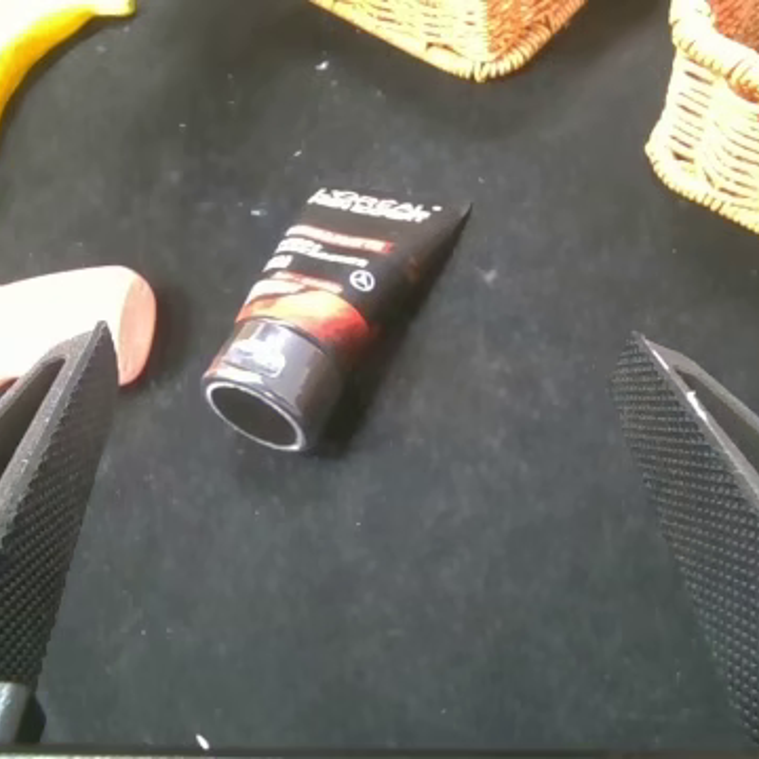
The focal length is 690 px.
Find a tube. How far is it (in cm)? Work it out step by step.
Location: (363, 245)
Edge pixels: (269, 259), (376, 334)
Size in the image = √((376 − 269)² + (334 − 259)²) = 131 px
Actual size ≈ 5.3 cm
Distance = focal length × actual size ÷ size in the image = 690 × 5.3 ÷ 131 = 27.9 cm
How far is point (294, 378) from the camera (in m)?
0.24
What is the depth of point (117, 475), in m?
0.30
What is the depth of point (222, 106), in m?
0.36
